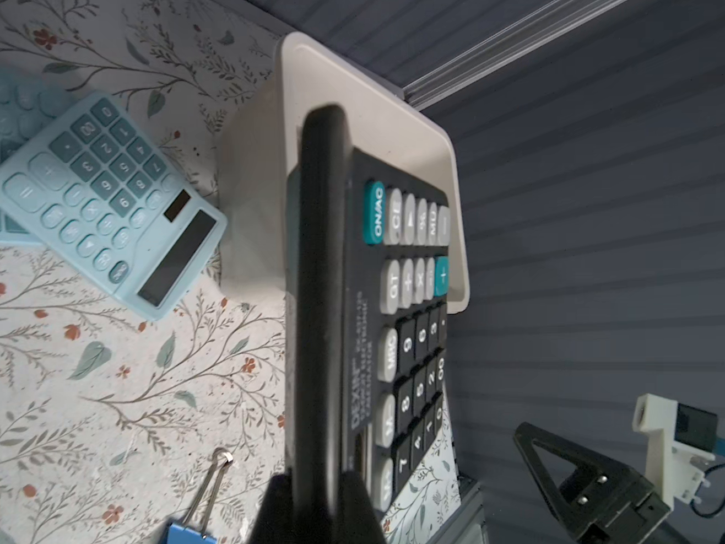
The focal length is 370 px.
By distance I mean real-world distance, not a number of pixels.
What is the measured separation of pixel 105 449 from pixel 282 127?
270mm

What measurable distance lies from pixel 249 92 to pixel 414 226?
1.217 feet

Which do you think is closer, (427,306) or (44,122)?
(427,306)

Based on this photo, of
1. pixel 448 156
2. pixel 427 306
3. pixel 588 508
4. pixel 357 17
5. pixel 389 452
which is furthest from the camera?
pixel 357 17

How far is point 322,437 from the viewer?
2.73 inches

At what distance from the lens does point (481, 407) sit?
0.74 meters

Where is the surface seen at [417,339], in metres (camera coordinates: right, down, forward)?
(0.021, 0.026, 0.155)

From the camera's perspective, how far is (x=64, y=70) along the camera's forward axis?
0.28 metres

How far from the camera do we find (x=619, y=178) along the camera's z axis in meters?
0.60

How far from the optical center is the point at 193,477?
12.32 inches

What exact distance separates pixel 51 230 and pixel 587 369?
2.340 feet

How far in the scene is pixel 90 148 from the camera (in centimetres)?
25.6

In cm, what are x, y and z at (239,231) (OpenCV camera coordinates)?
(-11.3, -3.4, 32.4)

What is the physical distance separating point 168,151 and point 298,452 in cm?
35.3

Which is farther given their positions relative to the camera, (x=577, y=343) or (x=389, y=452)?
(x=577, y=343)

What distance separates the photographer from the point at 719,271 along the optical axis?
54.8 cm

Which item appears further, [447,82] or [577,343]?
[447,82]

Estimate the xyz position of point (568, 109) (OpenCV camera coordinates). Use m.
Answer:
(0.314, -0.236, 0.639)

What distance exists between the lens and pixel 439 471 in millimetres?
637

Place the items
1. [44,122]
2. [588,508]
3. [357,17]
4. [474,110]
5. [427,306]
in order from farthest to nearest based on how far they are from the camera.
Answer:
1. [474,110]
2. [357,17]
3. [588,508]
4. [44,122]
5. [427,306]

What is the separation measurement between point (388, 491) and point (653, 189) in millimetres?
625

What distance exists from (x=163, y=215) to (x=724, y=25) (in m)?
0.70

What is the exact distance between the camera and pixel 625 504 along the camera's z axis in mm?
289
